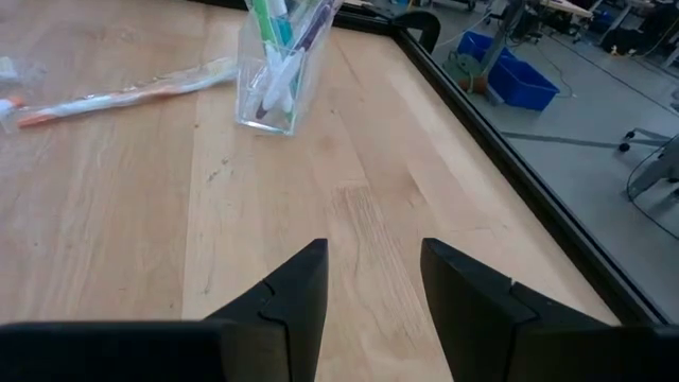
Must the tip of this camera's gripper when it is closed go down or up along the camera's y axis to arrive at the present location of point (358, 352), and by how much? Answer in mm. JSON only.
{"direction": "down", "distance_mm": 69}

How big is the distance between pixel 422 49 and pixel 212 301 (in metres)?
0.477

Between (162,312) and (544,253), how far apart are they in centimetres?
28.6

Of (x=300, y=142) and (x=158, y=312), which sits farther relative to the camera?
(x=300, y=142)

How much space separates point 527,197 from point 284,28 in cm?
27.0

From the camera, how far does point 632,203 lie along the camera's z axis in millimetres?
2152

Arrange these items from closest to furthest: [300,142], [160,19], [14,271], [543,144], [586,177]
[14,271]
[300,142]
[160,19]
[586,177]
[543,144]

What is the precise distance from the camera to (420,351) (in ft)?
0.649

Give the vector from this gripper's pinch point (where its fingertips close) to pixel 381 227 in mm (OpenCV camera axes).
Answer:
(20, 7, 151)

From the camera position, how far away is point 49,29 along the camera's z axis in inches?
13.24

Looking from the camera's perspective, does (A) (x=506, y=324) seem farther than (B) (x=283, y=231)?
No

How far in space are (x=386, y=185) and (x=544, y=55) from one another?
483.4 centimetres

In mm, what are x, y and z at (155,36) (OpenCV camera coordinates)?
(-207, -175, 381)

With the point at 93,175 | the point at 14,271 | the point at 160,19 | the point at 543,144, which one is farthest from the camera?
the point at 543,144

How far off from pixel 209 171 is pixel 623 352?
0.256 m

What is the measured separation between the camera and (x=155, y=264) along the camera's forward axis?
194mm

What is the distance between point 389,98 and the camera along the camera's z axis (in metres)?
0.419

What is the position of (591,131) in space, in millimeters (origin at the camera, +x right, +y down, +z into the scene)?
(2104, -525, 2864)

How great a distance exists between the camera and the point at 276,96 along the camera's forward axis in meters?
0.296

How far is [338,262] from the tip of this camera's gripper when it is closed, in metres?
0.122

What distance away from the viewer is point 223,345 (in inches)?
1.39

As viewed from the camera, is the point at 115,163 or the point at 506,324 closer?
the point at 506,324

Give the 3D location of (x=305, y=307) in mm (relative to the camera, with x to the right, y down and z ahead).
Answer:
(-7, 23, 71)

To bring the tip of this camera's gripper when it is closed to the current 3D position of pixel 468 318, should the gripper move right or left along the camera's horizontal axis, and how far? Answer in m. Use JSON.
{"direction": "right", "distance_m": 0.017}

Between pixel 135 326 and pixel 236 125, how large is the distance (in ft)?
0.945

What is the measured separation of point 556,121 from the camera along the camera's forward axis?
2826 millimetres

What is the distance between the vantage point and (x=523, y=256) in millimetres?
277
